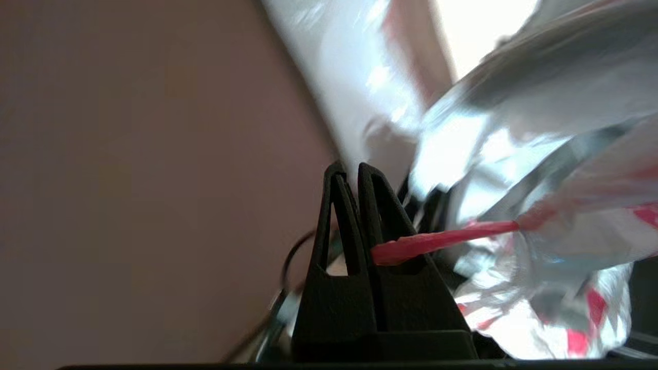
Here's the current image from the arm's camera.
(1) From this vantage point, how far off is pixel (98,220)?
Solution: About 21.1 in
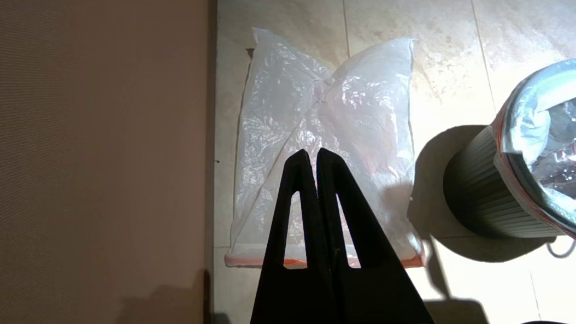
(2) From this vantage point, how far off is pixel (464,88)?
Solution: About 33.3 in
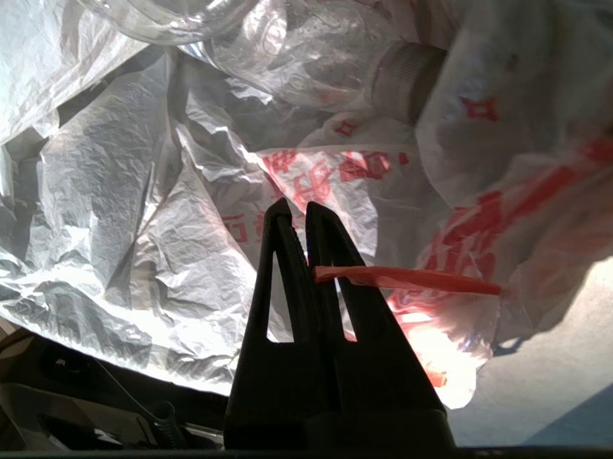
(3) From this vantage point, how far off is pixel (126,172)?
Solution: About 9.1 in
